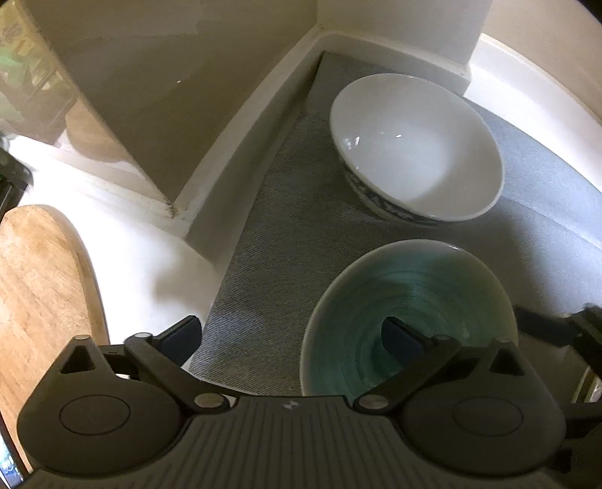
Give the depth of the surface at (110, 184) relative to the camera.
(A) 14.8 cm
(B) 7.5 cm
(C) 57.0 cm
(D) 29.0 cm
(A) 14.8 cm
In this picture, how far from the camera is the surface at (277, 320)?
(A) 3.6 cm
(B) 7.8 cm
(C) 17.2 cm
(C) 17.2 cm
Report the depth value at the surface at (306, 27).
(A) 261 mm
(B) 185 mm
(B) 185 mm
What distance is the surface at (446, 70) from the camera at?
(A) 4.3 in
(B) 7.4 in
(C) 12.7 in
(B) 7.4 in
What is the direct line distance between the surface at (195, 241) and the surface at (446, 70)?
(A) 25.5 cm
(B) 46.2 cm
(A) 25.5 cm
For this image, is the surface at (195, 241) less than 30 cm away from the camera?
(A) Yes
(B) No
(A) Yes
